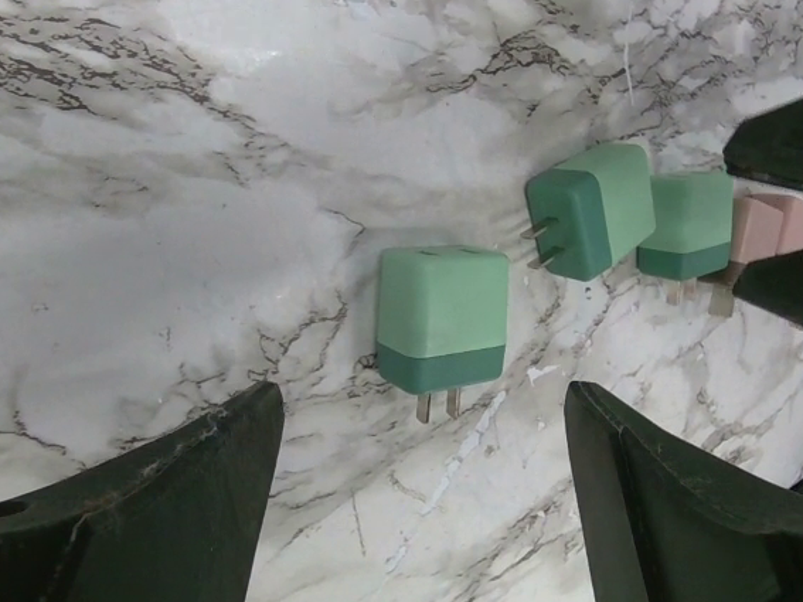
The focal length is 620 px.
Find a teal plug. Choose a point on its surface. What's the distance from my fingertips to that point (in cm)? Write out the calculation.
Where the fingertips would meet: at (426, 396), depth ≈ 14.9 cm
Teal plug: at (443, 284), depth ≈ 19.6 cm
Ahead = object depth − fingertip depth = 19.6 − 14.9 = 4.7 cm
Right of the fingertips ≈ 0.3 cm
Down from the fingertips ≈ -3.0 cm
Distance = √(ahead² + right² + down²) = √(4.7² + 0.3² + (-3.0)²) = 5.6 cm
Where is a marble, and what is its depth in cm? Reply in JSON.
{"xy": [156, 145], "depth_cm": 16.1}
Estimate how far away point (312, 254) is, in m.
0.195
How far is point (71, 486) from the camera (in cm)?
8.3
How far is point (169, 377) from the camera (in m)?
0.177
